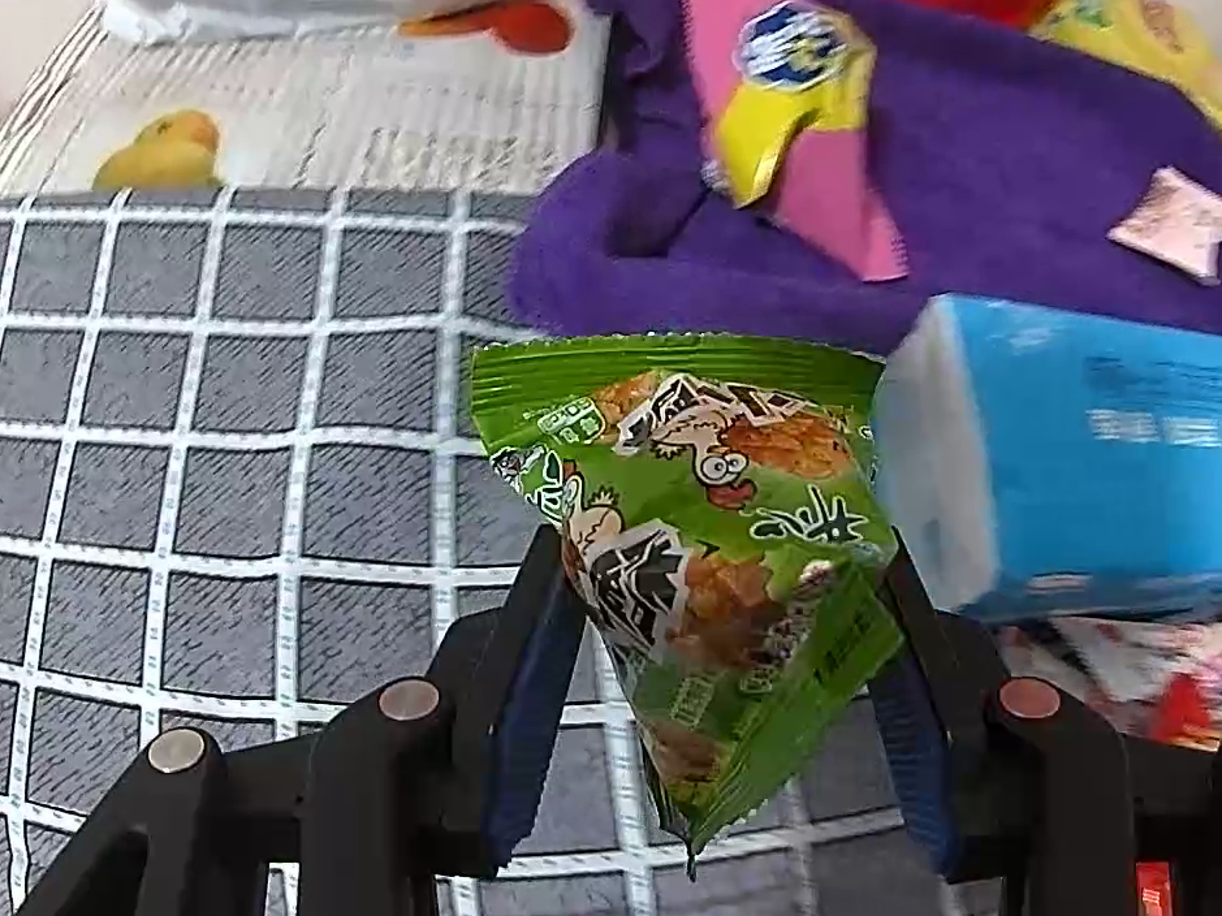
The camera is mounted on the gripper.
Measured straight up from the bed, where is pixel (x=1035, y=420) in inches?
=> roughly 2.2 inches
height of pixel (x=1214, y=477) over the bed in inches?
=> roughly 2.2 inches
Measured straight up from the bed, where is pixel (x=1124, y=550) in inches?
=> roughly 2.1 inches
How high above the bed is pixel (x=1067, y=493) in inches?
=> roughly 2.2 inches
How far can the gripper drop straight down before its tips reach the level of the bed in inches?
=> roughly 3.2 inches
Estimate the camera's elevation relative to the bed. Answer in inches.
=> roughly 8.1 inches
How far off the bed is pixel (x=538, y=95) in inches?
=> roughly 0.0 inches
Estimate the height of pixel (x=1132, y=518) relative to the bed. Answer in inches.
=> roughly 2.1 inches
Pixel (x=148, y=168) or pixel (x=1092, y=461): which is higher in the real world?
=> pixel (x=1092, y=461)
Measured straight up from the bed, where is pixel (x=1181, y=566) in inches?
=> roughly 2.0 inches
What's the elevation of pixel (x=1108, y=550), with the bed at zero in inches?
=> roughly 2.1 inches
